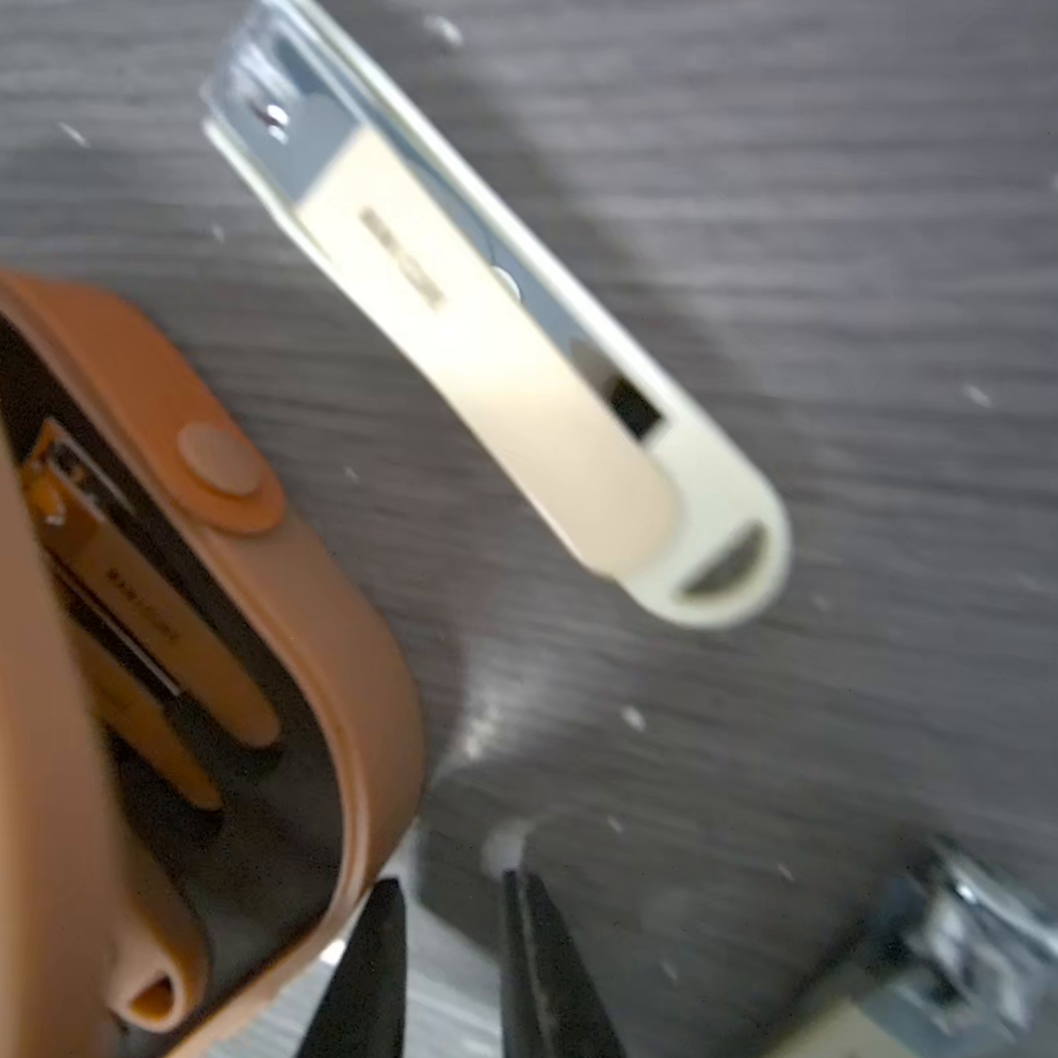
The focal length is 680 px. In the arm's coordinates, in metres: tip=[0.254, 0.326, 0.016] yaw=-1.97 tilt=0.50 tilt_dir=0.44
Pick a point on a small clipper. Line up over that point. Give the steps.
Small clipper: pixel (660, 505)
Spot straight below the gripper: (491, 892)
Error right in the picture ≈ 0.022 m
Error up in the picture ≈ 0.055 m
Picture right, in the arm's axes = (cos(yaw), sin(yaw)) = (cos(-1.97), sin(-1.97)) = (-0.389, -0.921)
Picture up, in the arm's axes = (-sin(yaw), cos(yaw)) = (0.921, -0.389)
Move = error right × picture right + error up × picture up = 0.022 × (-0.389, -0.921) + 0.055 × (0.921, -0.389) = (0.042, -0.042) m
Target = tip + move = (0.254, 0.326) + (0.042, -0.042) = (0.296, 0.284) m
Length of the move = √(0.042² + (-0.042)²) = 0.059 m
Lined up before the move (within 0.02 m)? 0.059 ≥ 0.02, so no
